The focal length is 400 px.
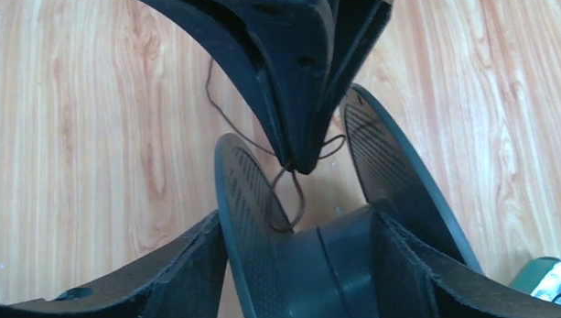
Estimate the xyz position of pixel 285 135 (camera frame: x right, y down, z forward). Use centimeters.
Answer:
(0.2, -0.9, 15.5)

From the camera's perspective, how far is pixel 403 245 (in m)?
0.107

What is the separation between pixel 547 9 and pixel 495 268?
21.9 centimetres

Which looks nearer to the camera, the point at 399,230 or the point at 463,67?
the point at 399,230

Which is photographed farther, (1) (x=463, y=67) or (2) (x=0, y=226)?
(2) (x=0, y=226)

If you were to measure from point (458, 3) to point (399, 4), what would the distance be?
50 mm

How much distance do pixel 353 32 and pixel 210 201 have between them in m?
0.218

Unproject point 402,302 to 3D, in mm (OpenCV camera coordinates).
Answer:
(32, 38, 100)

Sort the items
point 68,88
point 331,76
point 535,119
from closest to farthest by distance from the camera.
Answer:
point 331,76 → point 535,119 → point 68,88

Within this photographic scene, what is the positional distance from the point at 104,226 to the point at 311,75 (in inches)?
11.08

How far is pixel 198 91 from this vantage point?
1.157ft

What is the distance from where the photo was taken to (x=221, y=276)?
0.433 feet

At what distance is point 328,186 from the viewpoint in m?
0.315

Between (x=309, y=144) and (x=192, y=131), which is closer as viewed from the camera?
(x=309, y=144)

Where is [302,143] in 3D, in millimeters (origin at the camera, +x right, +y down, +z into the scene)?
(9, -6, 155)

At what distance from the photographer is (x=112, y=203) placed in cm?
34.0

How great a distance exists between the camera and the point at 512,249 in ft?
0.923

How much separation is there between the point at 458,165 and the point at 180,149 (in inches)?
8.98

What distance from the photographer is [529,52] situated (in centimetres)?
31.4

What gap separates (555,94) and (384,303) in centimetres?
27.8

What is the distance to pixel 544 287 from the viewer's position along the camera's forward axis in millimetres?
237

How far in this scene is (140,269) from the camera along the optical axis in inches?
3.55

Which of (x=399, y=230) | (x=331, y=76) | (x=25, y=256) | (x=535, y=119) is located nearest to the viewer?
(x=399, y=230)
